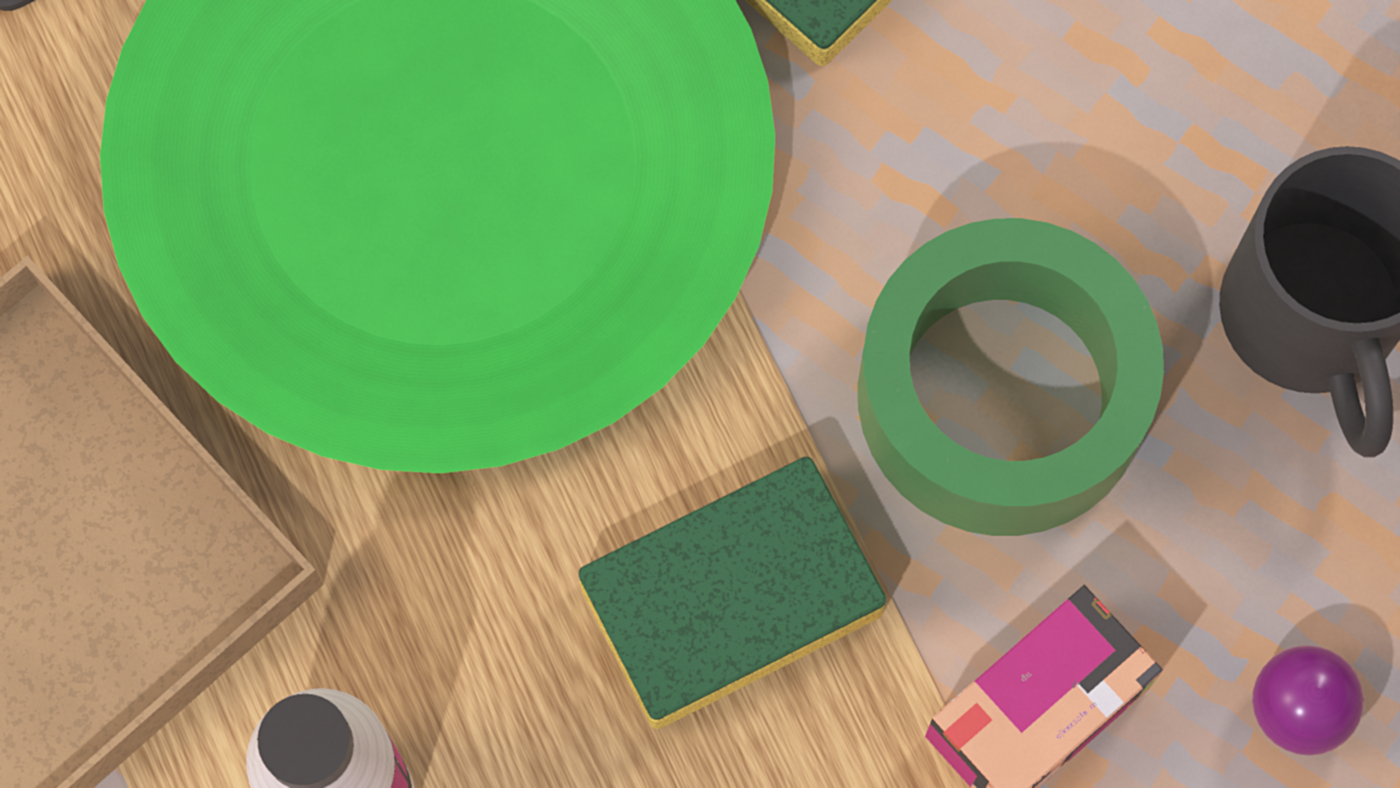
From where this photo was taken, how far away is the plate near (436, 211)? It's 122 centimetres away.
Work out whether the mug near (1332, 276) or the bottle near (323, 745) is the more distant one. That would be the mug.
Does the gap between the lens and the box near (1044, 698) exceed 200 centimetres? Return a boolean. False
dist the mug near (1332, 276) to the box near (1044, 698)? 21 centimetres
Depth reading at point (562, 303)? I'd say 121 centimetres.
